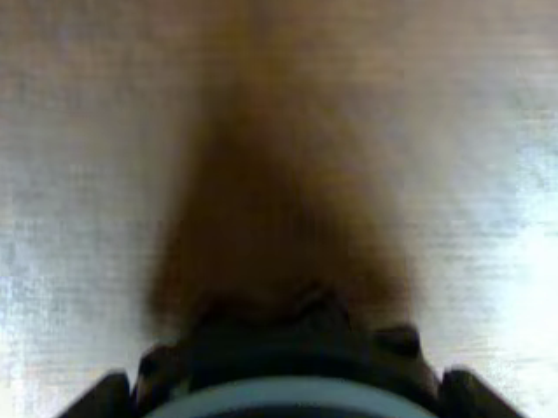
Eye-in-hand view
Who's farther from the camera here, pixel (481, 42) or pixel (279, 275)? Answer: I'd go with pixel (279, 275).
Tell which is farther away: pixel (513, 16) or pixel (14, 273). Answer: Pixel (14, 273), I'd say.
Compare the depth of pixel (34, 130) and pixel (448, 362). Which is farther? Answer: Pixel (448, 362) is further away.
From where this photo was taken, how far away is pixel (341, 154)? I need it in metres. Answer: Approximately 0.090m.
